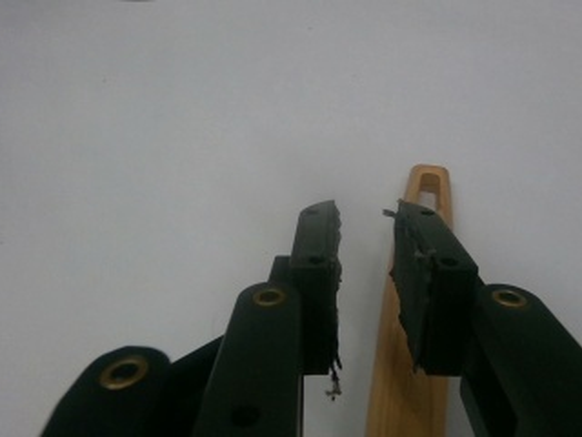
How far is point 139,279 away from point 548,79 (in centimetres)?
21.8

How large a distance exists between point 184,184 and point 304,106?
7.1 centimetres

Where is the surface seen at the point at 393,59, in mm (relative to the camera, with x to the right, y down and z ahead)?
(57, -88, 213)

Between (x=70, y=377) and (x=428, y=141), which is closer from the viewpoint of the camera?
(x=70, y=377)

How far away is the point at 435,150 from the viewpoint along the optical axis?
178 mm

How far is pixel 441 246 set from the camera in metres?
0.080

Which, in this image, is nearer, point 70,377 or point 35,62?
point 70,377

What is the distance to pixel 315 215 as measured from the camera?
0.329 feet

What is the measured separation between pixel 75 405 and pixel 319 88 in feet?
0.602

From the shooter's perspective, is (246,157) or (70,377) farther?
(246,157)

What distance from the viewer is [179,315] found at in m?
0.153

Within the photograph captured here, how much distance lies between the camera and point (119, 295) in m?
0.160

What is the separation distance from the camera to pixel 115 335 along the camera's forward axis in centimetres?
15.2

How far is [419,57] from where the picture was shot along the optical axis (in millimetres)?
211

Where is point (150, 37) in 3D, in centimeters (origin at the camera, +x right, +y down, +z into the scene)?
(-8.4, -10.9, 24.5)

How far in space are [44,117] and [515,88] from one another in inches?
9.64

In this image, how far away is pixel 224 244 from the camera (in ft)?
0.545
